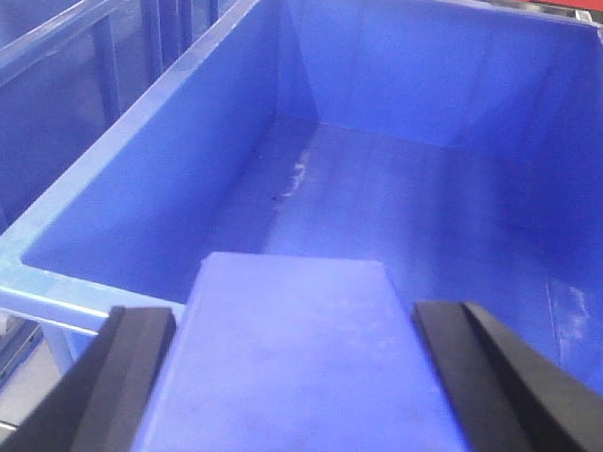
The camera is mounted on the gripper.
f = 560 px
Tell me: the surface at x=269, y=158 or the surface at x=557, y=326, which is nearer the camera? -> surface at x=557, y=326
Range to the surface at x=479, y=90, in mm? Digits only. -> 612
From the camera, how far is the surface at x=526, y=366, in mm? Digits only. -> 90
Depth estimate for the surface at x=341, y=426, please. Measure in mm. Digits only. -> 72
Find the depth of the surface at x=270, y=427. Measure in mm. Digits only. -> 71
